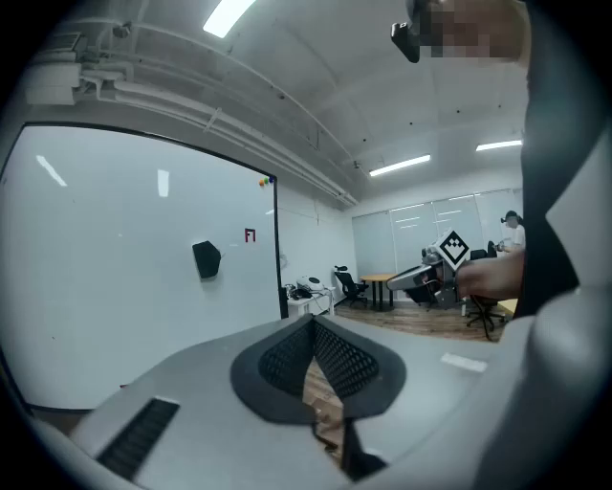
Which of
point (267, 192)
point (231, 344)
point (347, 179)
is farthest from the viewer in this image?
point (347, 179)

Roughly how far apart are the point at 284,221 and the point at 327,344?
2471mm

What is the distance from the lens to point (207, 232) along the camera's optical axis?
1.468ft

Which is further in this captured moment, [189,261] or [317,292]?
[317,292]

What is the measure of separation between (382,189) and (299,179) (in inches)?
87.94

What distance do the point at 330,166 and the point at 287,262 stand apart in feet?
10.293

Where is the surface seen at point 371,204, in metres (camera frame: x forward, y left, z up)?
(3.662, -1.741, 1.085)

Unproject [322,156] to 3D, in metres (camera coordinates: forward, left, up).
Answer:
(2.592, -0.303, 1.738)

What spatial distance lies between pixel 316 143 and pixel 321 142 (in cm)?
19.1

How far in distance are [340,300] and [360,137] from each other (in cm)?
390.9

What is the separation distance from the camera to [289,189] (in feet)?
8.758

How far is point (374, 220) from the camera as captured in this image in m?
3.612

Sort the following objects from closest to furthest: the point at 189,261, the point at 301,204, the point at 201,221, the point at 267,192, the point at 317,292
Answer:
the point at 189,261 → the point at 201,221 → the point at 267,192 → the point at 317,292 → the point at 301,204

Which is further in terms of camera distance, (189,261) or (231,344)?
(189,261)

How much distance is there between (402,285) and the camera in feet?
0.886

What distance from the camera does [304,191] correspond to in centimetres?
300.8

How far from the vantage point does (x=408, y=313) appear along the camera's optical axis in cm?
238.1

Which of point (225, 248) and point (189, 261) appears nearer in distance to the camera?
point (189, 261)

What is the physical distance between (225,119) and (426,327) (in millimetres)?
3983

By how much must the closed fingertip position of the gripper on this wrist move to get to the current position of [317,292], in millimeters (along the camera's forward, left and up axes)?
(1891, -143, -637)

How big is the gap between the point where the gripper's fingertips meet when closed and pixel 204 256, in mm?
443

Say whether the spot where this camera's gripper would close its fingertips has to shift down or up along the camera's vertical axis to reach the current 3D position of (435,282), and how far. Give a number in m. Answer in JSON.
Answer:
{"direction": "down", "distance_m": 0.028}

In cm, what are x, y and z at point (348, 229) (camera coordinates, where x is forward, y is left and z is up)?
(400.0, -117.0, 42.6)

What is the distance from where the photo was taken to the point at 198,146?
1.373 feet

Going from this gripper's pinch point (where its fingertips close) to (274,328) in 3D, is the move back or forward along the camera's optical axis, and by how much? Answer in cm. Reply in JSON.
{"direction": "back", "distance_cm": 2.5}

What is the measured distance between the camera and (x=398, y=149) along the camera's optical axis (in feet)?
9.115

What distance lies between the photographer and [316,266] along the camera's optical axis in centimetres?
296.4
